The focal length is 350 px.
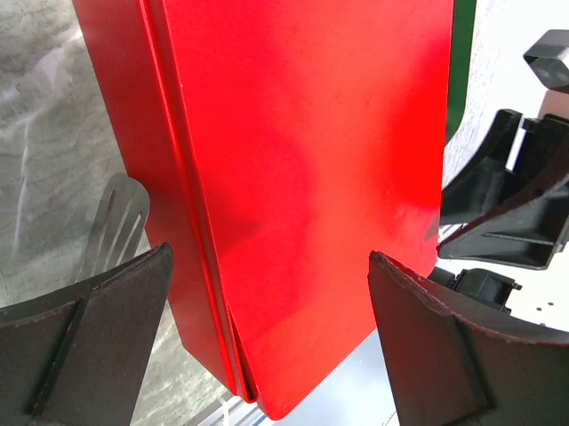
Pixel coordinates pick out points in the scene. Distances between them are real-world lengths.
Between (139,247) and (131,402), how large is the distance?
97 millimetres

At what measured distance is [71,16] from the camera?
0.139 m

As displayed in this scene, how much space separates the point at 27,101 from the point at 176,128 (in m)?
0.065

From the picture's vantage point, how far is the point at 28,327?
0.067m

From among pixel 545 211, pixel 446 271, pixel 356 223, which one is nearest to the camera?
pixel 356 223

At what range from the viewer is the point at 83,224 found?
0.552 feet

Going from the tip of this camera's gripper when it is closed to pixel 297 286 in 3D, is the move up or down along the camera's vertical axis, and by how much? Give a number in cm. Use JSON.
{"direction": "down", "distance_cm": 2.2}

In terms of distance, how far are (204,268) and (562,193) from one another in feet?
0.807

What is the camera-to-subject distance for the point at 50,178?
151 millimetres

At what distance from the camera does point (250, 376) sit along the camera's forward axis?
7.64 inches

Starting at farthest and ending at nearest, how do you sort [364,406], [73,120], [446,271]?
[364,406] → [446,271] → [73,120]

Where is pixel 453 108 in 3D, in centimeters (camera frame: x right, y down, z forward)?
(23.3, -14.6, 47.2)

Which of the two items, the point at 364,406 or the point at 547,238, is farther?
the point at 364,406

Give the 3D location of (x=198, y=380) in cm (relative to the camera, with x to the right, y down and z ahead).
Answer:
(-6.6, 13.0, 27.1)

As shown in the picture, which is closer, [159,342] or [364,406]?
[159,342]

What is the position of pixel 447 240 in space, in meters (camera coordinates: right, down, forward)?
(0.127, 0.020, 0.268)

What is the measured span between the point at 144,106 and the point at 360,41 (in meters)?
0.111

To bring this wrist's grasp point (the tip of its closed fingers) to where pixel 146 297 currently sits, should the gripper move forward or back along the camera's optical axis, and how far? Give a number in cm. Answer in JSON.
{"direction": "back", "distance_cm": 2.7}

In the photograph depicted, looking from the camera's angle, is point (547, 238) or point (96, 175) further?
point (547, 238)

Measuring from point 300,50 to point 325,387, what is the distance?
451mm

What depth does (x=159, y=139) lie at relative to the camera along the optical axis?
5.27 inches

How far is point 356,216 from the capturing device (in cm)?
21.5

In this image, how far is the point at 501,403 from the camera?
0.200 ft

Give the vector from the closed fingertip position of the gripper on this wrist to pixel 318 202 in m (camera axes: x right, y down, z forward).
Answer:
(0.025, -0.024, 0.036)

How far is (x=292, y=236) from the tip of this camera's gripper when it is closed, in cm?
3.2

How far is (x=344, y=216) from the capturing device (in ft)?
0.674

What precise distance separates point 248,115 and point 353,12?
7.8cm
